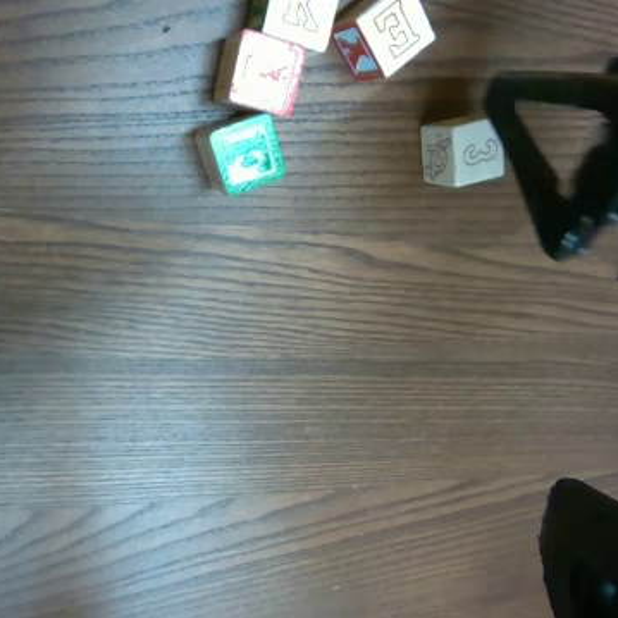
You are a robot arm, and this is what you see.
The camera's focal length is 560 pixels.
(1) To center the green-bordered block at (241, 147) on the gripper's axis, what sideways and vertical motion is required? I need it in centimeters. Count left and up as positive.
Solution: (-0.1, 2.9)
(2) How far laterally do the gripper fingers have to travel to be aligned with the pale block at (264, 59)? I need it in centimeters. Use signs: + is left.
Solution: -1.0
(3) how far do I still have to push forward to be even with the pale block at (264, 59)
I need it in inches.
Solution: 7.4
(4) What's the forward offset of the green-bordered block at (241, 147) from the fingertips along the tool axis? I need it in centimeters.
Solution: 18.1
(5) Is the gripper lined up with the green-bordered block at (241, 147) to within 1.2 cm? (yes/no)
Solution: no
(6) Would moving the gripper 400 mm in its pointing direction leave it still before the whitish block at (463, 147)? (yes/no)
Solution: no
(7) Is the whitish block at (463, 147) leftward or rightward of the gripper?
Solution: right
